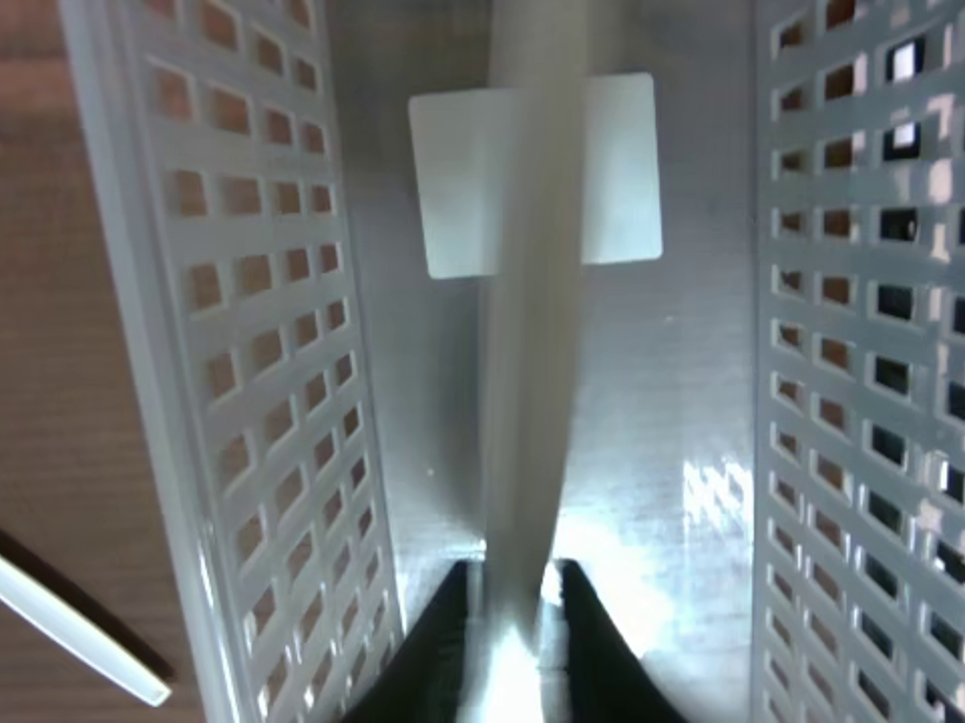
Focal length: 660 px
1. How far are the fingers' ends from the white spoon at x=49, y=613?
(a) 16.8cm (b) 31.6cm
(a)
